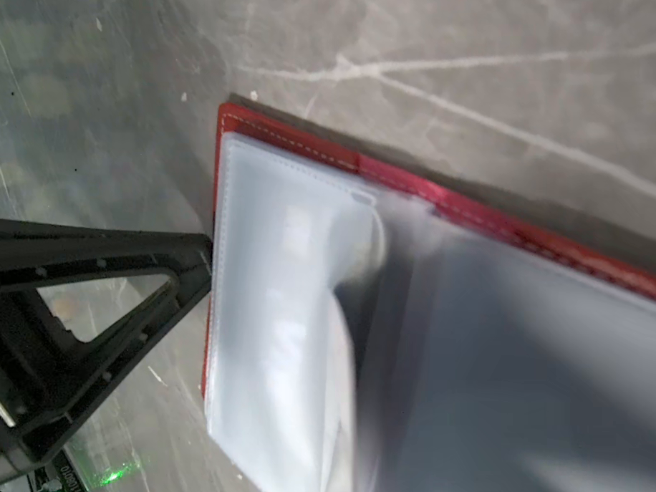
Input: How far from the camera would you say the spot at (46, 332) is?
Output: 15.7 cm.
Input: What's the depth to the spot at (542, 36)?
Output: 8.1 cm.
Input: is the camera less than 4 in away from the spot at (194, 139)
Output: Nope.
